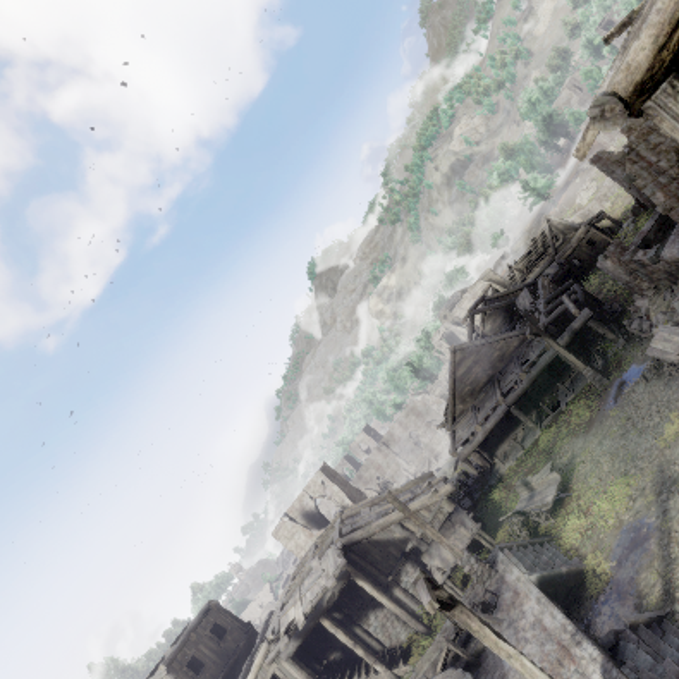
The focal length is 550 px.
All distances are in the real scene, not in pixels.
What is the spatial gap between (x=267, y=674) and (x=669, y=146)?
91.1ft

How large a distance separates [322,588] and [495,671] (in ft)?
39.1

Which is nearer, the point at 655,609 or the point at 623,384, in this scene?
the point at 655,609

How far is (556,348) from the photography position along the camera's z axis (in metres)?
26.8

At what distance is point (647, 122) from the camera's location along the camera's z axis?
17.0 meters

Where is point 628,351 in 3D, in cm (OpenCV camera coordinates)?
(1470, 57, 2642)

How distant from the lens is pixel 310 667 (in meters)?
29.0

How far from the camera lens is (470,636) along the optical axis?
19435 millimetres

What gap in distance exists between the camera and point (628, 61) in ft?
12.4

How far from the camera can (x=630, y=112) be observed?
4025 millimetres

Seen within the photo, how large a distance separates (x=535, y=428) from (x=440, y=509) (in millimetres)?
6782

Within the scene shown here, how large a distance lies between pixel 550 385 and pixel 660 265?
34.3 ft

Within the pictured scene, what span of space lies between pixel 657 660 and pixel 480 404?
21.2 metres

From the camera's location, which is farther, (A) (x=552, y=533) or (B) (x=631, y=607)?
(A) (x=552, y=533)

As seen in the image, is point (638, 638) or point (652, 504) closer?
point (638, 638)

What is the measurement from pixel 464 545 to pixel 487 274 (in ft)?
160

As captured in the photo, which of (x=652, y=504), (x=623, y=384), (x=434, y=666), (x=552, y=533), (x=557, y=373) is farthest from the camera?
(x=557, y=373)

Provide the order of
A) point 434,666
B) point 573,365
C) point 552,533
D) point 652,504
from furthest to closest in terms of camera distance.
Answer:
point 573,365 > point 552,533 > point 434,666 > point 652,504

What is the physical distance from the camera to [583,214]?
6676cm

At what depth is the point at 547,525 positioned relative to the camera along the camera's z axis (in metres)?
22.6

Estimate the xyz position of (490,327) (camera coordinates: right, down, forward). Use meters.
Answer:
(13.32, -1.20, 46.36)

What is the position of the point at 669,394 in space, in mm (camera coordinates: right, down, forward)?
(12758, 2078, 20113)

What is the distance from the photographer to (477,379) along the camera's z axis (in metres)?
33.7
